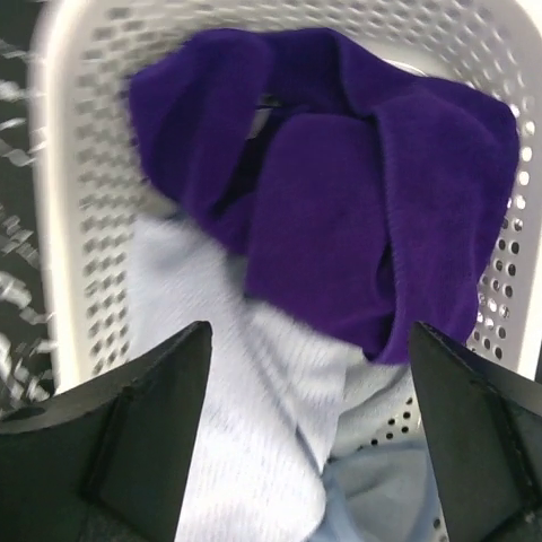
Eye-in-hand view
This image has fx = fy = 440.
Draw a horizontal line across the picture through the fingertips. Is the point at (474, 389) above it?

No.

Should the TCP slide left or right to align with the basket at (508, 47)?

To reach the basket at (508, 47), the hand has to go right.

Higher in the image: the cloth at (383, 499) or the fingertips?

The fingertips are higher in the image.

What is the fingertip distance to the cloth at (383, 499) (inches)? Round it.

The gap between the jaw tips and the cloth at (383, 499) is about 8 inches.

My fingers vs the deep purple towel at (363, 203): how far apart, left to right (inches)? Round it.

Measured sideways from the fingers, the position of the deep purple towel at (363, 203) is 1 inch right.

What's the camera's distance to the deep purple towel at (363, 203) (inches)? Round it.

The range from the camera to the deep purple towel at (363, 203) is 9 inches.

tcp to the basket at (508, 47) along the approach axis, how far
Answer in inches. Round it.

The forward offset of the basket at (508, 47) from the gripper's fingertips along the tool axis is 6 inches.

